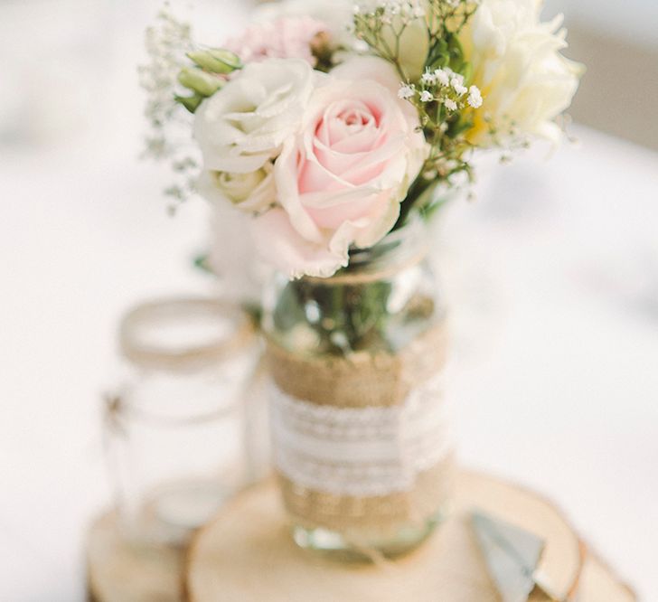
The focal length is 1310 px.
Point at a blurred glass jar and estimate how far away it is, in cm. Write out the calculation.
Location: (184, 417)
Edges: (164, 543), (202, 299)
Size in pixels = √((202 - 164)² + (543 - 299)²) = 247 px
True size ≈ 14.8 cm
Depth = focal length · true size / size in pixels = 1310 · 14.8 / 247 = 78.5 cm
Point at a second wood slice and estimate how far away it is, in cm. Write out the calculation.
Location: (418, 578)
Edges: (187, 567), (578, 545)
Size in pixels = √((578 - 187)² + (567 - 545)²) = 392 px
True size ≈ 21.0 cm
Depth = focal length · true size / size in pixels = 1310 · 21.0 / 392 = 70.2 cm
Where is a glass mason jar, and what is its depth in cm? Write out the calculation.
Location: (361, 401)
Edges: (359, 556), (364, 249)
Size in pixels = √((364 - 359)² + (556 - 249)²) = 307 px
True size ≈ 15.5 cm
Depth = focal length · true size / size in pixels = 1310 · 15.5 / 307 = 66.1 cm
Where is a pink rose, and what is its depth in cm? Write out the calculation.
Location: (343, 171)
Edges: (292, 276), (391, 68)
Size in pixels = √((391 - 292)² + (276 - 68)²) = 230 px
True size ≈ 10.0 cm
Depth = focal length · true size / size in pixels = 1310 · 10.0 / 230 = 57.0 cm
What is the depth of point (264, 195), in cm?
57.9
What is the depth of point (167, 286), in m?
1.03
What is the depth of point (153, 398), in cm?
76.9
